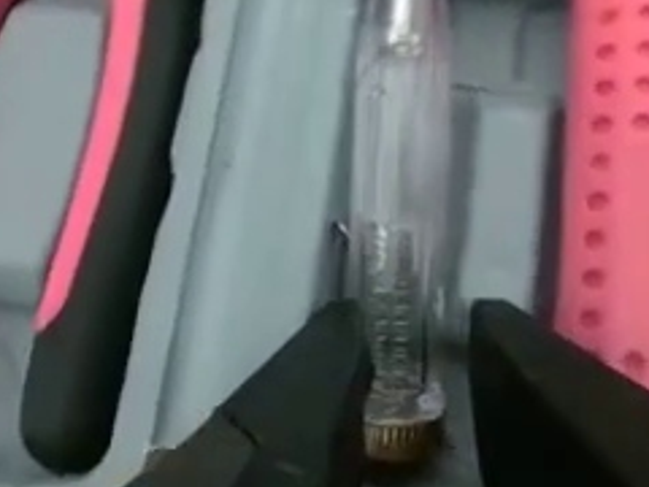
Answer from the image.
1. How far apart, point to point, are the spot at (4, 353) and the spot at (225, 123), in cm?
4.4
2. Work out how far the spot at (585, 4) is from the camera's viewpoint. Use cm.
10.7
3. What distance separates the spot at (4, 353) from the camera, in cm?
12.0
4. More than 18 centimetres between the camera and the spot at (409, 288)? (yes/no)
No
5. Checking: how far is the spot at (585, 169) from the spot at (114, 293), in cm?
5.9
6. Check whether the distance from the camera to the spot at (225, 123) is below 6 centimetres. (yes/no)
No
